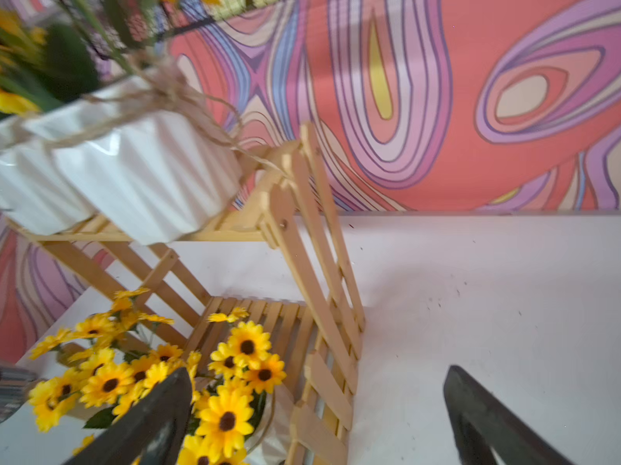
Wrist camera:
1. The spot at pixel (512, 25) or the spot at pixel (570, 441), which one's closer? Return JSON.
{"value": "spot at pixel (570, 441)"}
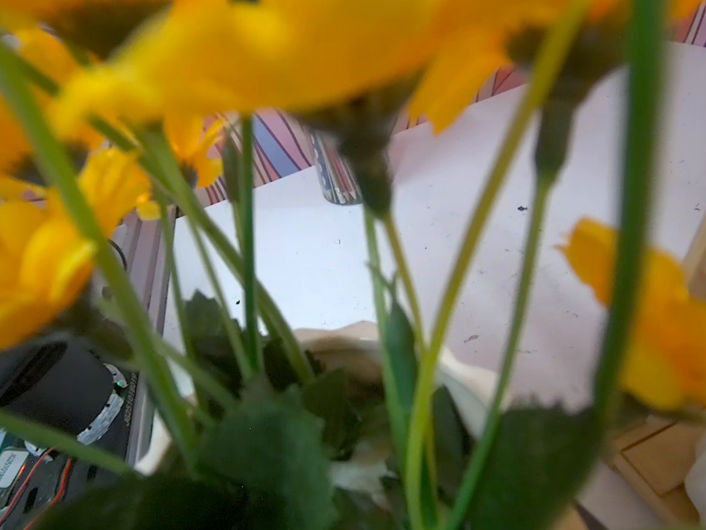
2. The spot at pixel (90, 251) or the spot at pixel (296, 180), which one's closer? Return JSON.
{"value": "spot at pixel (90, 251)"}
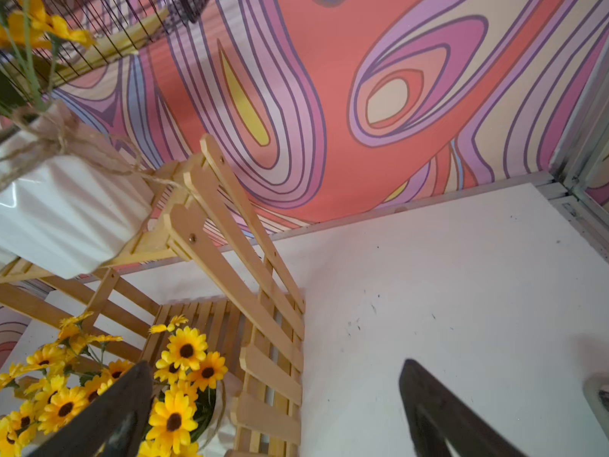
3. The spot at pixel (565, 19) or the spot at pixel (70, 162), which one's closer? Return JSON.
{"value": "spot at pixel (70, 162)"}
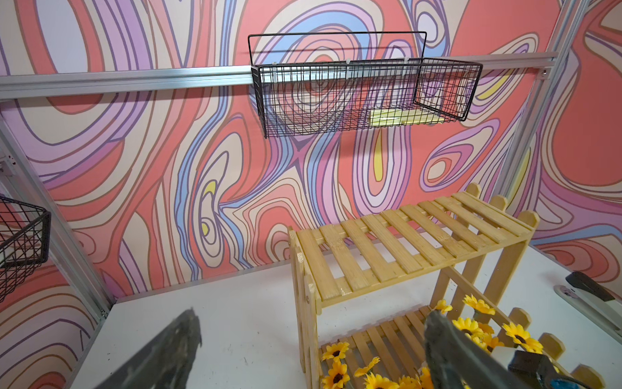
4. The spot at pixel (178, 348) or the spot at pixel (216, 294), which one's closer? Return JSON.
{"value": "spot at pixel (178, 348)"}
